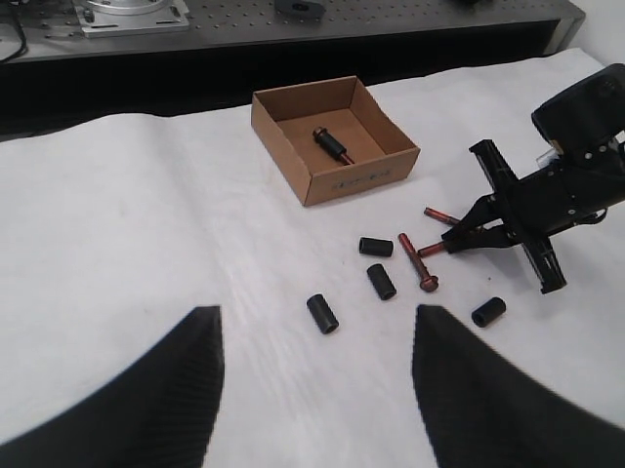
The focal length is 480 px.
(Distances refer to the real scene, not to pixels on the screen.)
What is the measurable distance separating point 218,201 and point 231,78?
0.210 m

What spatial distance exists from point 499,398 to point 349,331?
0.375 metres

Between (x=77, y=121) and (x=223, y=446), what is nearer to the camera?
(x=223, y=446)

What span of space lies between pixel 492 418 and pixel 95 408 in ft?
0.198

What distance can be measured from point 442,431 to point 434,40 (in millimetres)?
737

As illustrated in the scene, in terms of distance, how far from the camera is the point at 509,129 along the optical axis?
69.1 cm

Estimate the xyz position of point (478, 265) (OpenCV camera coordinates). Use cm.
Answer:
(17.7, 5.7, 52.0)

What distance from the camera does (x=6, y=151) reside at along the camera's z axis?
0.495 meters

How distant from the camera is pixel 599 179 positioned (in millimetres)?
385

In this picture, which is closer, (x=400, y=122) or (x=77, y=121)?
(x=77, y=121)

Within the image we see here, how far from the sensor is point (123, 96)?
0.591 meters

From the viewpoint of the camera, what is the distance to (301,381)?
40.4 centimetres

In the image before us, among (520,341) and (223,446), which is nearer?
(223,446)

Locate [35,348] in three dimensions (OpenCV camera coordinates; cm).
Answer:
(-21.6, 10.6, 37.9)

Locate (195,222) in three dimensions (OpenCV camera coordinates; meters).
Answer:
(-0.118, 0.010, 0.483)

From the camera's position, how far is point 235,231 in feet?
1.608

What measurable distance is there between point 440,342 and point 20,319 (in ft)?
1.301

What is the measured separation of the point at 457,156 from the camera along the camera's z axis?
0.632 metres

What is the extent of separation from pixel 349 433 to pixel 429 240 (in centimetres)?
22.8

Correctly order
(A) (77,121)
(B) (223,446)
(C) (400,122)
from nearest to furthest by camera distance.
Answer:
(B) (223,446) < (A) (77,121) < (C) (400,122)

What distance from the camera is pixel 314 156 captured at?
579 mm

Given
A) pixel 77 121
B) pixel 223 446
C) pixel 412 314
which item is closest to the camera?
pixel 223 446

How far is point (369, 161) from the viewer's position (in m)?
0.519
